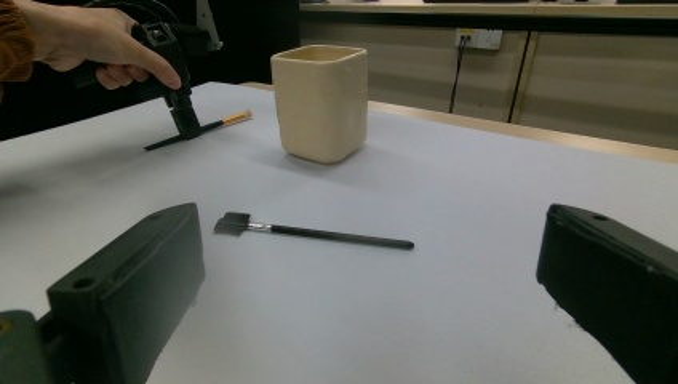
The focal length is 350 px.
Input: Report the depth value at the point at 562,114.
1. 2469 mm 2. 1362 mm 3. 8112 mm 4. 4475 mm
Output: 2
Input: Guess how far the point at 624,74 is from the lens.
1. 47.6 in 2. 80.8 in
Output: 1
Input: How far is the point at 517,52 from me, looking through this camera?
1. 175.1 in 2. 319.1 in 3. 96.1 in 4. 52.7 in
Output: 4
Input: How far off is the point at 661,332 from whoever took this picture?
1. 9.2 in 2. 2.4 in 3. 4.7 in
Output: 2
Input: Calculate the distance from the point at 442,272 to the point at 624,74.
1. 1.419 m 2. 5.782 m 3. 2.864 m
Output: 1
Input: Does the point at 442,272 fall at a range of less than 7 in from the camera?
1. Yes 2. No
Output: 2
